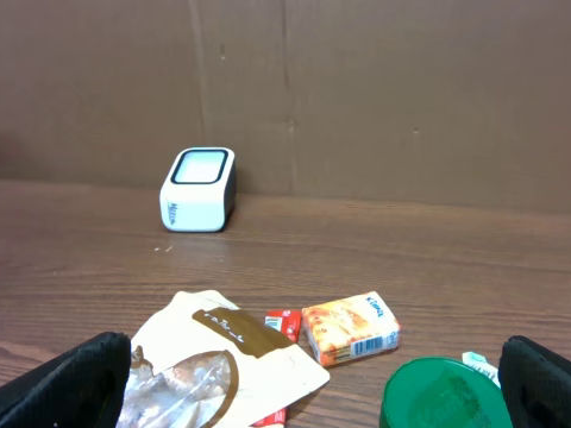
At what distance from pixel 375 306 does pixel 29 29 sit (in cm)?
71.7

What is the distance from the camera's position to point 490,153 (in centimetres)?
53.7

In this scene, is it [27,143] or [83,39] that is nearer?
[83,39]

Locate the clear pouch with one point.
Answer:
(177, 381)

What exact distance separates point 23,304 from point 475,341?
457 millimetres

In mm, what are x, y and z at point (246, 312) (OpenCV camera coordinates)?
(-38, 99, 392)

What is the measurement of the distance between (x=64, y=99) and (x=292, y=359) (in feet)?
2.116

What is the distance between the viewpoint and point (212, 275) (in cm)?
45.6

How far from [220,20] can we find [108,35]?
0.195 m

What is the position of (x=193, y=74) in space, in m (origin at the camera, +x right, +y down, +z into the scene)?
(-0.144, -0.220, 0.619)

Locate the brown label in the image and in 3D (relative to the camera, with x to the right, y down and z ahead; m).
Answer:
(237,331), at (-0.039, 0.097, 0.323)

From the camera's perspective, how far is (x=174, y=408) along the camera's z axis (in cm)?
26.7

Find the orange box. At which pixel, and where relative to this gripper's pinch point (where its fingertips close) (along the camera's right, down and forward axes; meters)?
(349, 329), offset (0.046, 0.063, 0.227)

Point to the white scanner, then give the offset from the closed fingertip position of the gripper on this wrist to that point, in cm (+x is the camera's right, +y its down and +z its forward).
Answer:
(196,189), offset (-12.7, -6.8, 44.1)

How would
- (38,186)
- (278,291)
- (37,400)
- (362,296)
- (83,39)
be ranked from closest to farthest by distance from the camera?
(37,400) < (362,296) < (278,291) < (83,39) < (38,186)

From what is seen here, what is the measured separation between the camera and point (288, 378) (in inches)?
11.42

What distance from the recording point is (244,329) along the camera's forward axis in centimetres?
32.8

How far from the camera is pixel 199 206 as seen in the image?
1.752 feet

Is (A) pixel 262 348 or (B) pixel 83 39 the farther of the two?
(B) pixel 83 39

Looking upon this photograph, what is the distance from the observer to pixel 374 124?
569 millimetres

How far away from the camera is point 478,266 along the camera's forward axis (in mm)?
434
